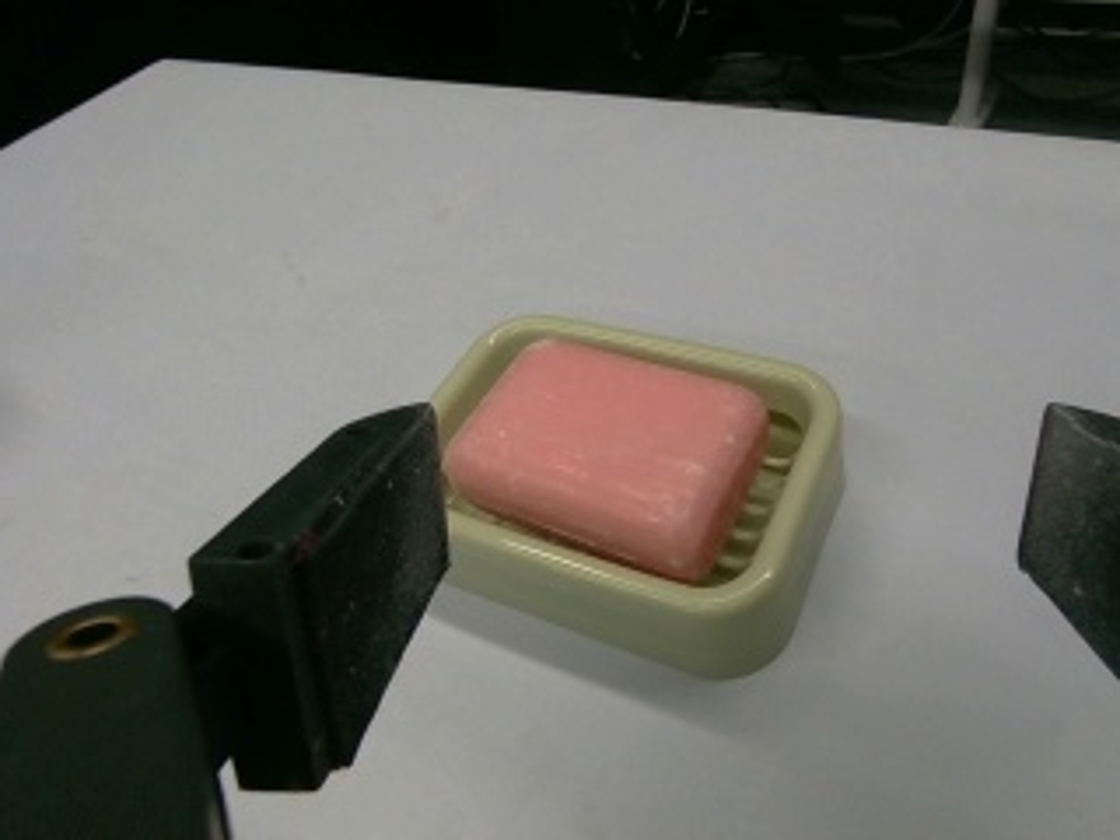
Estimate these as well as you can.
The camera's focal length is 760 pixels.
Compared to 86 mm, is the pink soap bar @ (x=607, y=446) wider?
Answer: Nope
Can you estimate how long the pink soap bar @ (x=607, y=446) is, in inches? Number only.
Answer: 3.1
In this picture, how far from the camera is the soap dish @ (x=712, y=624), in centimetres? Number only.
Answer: 17.9
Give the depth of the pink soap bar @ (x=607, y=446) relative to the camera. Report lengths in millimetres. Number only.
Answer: 196
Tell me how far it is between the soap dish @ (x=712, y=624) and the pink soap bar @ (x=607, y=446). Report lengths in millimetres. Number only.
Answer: 52
